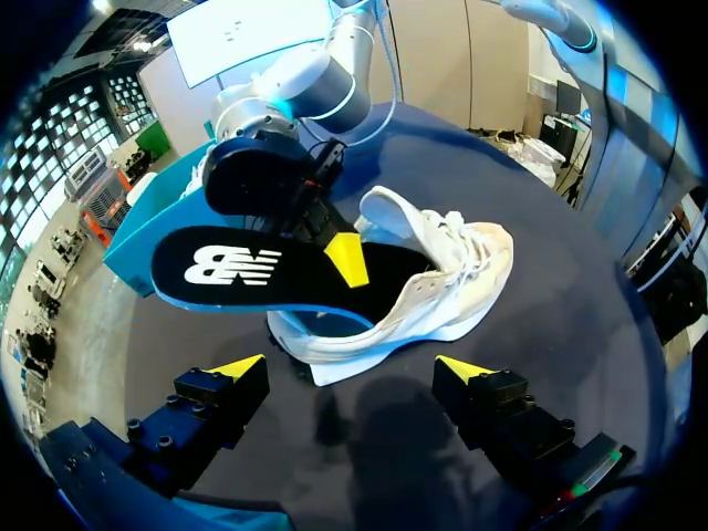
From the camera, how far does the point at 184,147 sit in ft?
5.874

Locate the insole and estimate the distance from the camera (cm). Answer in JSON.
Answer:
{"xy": [238, 270], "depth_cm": 11.7}

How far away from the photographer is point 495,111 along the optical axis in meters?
1.793

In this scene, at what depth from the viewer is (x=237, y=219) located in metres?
0.394

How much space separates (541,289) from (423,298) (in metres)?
0.212

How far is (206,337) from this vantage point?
287 millimetres

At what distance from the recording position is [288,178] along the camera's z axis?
0.185 metres

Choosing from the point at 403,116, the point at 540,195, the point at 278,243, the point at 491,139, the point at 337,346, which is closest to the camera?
the point at 278,243

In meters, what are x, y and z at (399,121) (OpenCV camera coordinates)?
(0.157, -0.491, 0.641)

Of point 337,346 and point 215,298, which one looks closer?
point 215,298

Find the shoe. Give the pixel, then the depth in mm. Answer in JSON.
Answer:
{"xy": [449, 277], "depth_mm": 176}

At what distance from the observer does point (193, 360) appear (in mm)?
267

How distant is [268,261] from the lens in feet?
0.438

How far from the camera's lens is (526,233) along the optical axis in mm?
297

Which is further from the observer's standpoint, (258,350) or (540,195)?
(540,195)

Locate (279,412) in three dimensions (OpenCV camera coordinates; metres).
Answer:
(-0.080, 0.155, 0.215)

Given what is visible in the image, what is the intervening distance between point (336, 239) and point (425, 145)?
491mm

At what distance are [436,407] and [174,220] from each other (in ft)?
1.444

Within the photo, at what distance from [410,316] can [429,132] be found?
1.987ft
